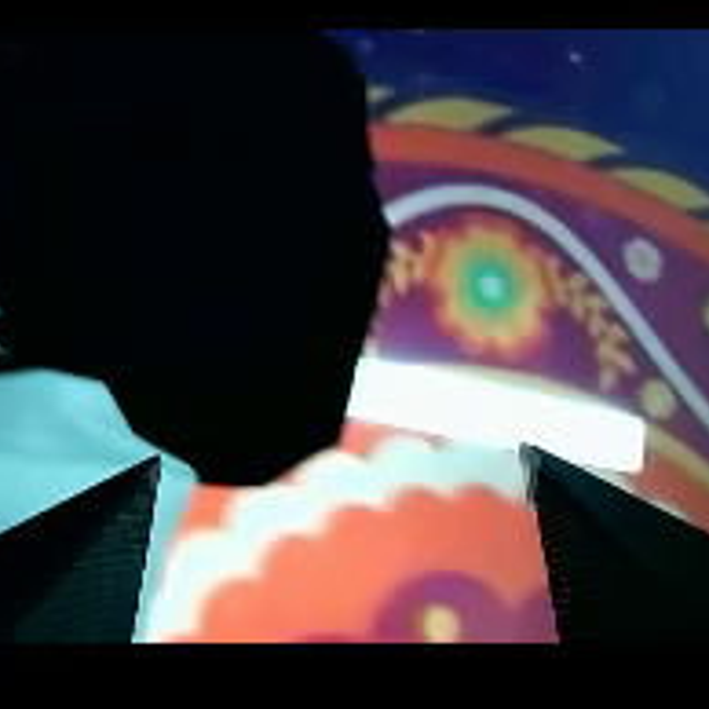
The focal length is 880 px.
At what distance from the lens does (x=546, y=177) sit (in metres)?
0.425

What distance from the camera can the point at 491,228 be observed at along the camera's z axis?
1.350 ft

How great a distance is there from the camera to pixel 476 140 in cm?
41.6

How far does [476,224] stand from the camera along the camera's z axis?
409 millimetres

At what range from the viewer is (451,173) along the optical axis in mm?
408

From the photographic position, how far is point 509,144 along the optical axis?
421 mm

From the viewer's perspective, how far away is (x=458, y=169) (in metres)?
0.410
